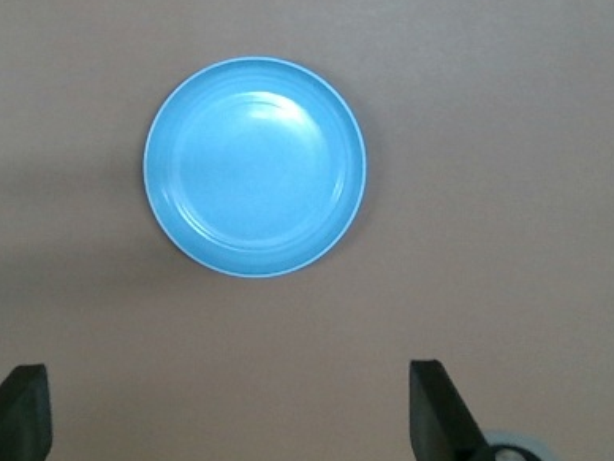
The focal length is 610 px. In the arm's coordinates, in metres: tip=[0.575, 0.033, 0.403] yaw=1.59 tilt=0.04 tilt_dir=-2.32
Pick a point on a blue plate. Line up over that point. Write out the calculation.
Blue plate: at (257, 159)
Going straight down, the gripper lands at: (270, 174)
Error right in the image ≈ -0.012 m
Error up in the image ≈ 0.014 m
Image right, in the arm's axes = (cos(yaw), sin(yaw)) = (cos(1.59), sin(1.59)) = (-0.019, 1.000)
Image up, in the arm's axes = (-sin(yaw), cos(yaw)) = (-1.000, -0.019)
Move = error right × image right + error up × image up = -0.012 × (-0.019, 1.000) + 0.014 × (-1.000, -0.019) = (-0.014, -0.012) m
New position = tip + move = (0.575, 0.033) + (-0.014, -0.012) = (0.561, 0.021) m
Distance to move = √((-0.014)² + (-0.012)²) = 0.018 m
Lined up already (within 0.02 m)? 0.018 < 0.02, so yes
